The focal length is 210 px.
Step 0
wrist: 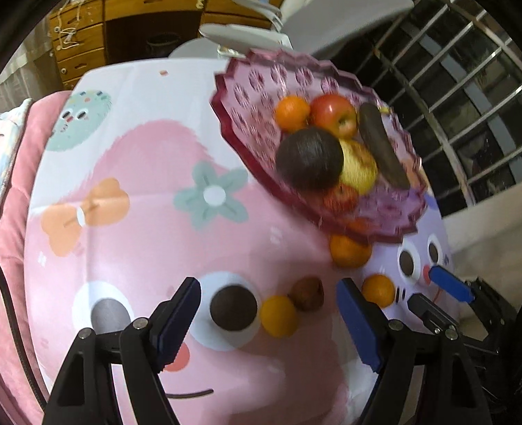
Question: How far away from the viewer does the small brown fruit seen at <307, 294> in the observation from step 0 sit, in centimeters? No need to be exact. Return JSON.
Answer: {"result_cm": 16}

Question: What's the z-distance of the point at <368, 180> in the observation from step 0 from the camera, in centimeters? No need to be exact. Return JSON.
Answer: {"result_cm": 19}

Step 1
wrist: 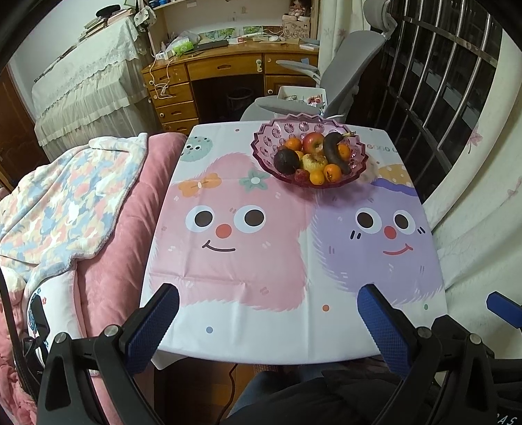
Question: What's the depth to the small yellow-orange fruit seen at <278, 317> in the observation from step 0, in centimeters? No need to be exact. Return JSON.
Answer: {"result_cm": 15}

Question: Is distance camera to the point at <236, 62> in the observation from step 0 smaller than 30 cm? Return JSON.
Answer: {"result": true}

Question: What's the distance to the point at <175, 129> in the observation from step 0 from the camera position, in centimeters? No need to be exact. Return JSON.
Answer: {"result_cm": 21}

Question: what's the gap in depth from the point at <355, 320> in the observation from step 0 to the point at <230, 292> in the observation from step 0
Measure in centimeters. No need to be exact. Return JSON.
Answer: {"result_cm": 9}

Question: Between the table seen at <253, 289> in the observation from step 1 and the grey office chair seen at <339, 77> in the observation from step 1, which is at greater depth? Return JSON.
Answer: {"result": "grey office chair"}

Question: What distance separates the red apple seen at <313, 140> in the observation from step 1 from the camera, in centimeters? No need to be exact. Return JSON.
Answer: {"result_cm": 49}

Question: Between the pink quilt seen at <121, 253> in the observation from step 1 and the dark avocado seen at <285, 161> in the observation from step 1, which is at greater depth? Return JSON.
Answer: {"result": "pink quilt"}

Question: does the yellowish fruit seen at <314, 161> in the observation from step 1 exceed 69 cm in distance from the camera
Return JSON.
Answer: {"result": false}

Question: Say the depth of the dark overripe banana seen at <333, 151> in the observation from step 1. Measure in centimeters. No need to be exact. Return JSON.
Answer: {"result_cm": 45}

